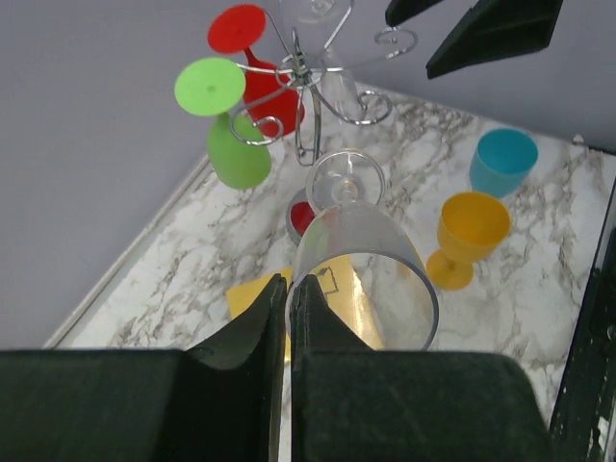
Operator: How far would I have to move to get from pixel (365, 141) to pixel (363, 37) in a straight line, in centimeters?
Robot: roughly 23.6cm
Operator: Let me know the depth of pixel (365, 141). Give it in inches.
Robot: roughly 30.4in
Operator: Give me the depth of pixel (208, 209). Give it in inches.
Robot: roughly 29.0in
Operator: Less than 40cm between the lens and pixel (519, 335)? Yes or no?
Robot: no
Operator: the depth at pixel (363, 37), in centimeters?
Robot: roughly 80.6cm
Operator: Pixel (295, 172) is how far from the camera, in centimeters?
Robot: roughly 75.6cm
